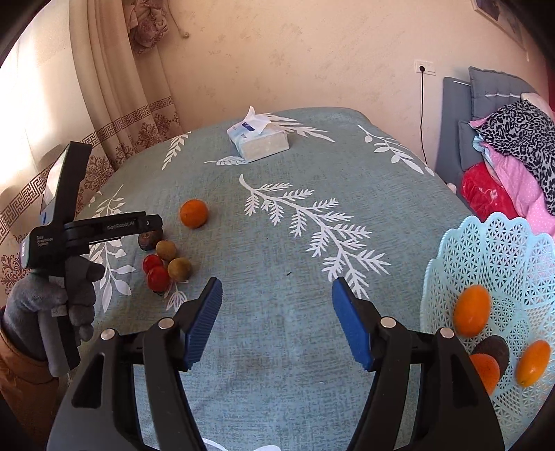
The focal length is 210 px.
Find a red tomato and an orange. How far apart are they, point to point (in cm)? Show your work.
Red tomato: pixel (156, 278), depth: about 20.1 cm
Orange: pixel (193, 212), depth: about 26.7 cm
Gap in the image plane: about 7.7 cm
Depth gap = 26.7 - 20.1 = 6.6 cm
Distance = sqrt(gap in the image plane^2 + depth gap^2) = sqrt(7.7^2 + 6.6^2) = 10.1 cm
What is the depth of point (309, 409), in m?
0.109
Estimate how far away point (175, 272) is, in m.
0.207
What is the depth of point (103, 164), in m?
0.525
